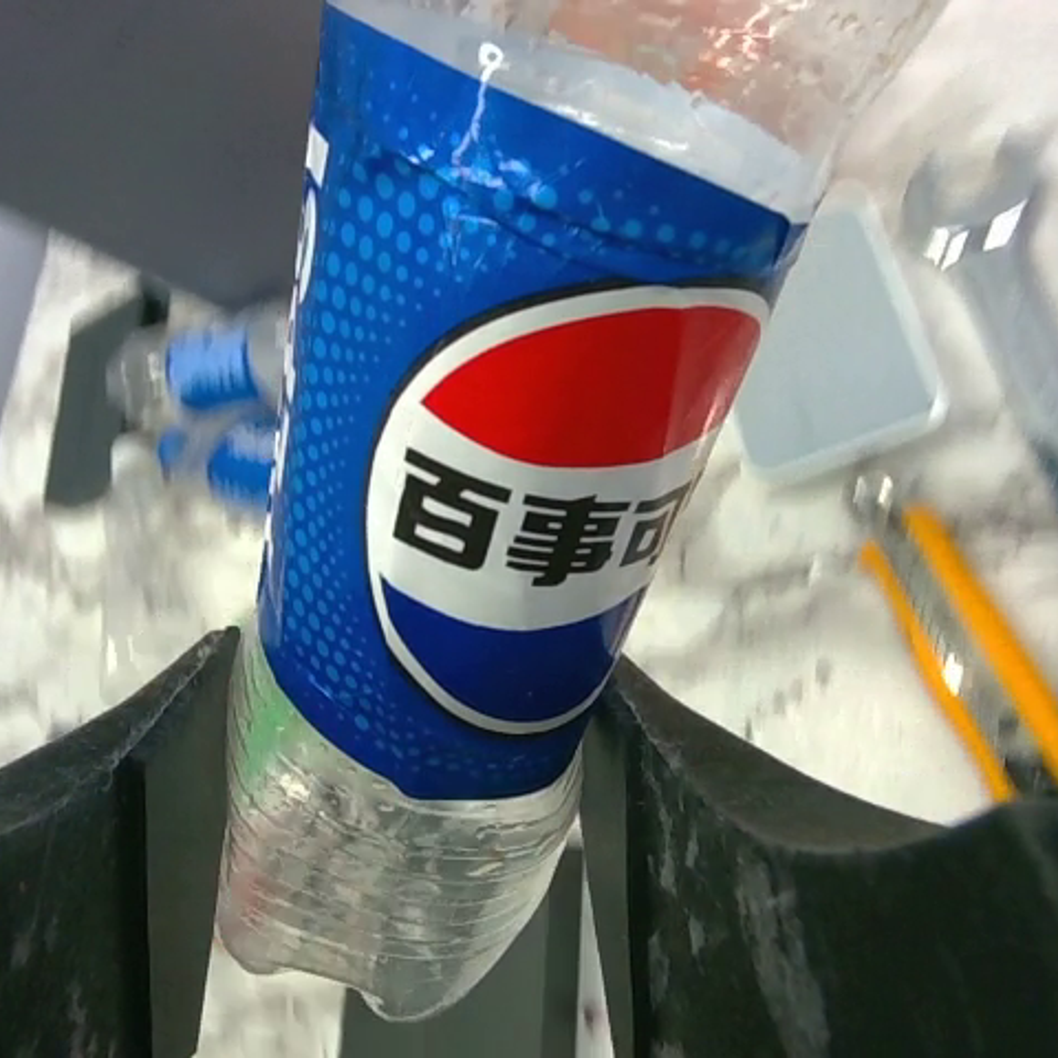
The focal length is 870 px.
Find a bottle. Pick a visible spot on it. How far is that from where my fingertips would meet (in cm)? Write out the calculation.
Where the fingertips would meet: pixel (415, 648), depth ≈ 14.9 cm
Bottle: pixel (166, 380), depth ≈ 53.2 cm
Ahead = object depth − fingertip depth = 53.2 − 14.9 = 38.3 cm
Right of the fingertips ≈ -16.9 cm
Down from the fingertips ≈ -11.5 cm
Total distance = √(ahead² + right² + down²) = √(38.3² + (-16.9)² + (-11.5)²) = 43.4 cm
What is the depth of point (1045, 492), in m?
0.275
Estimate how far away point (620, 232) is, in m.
0.073
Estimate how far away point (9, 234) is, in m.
0.861
